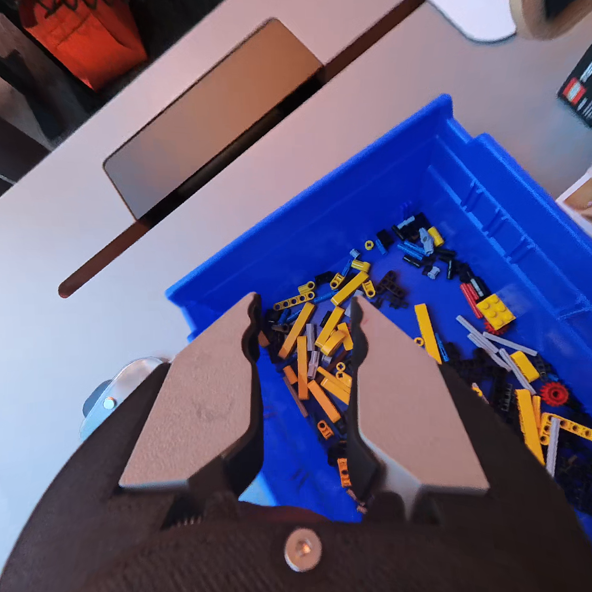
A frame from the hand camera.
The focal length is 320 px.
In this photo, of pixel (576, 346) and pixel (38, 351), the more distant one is pixel (38, 351).
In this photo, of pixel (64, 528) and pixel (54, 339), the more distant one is pixel (54, 339).
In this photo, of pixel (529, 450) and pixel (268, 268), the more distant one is pixel (268, 268).
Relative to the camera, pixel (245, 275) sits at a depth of 0.238 meters.
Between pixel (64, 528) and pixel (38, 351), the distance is 0.385 meters.
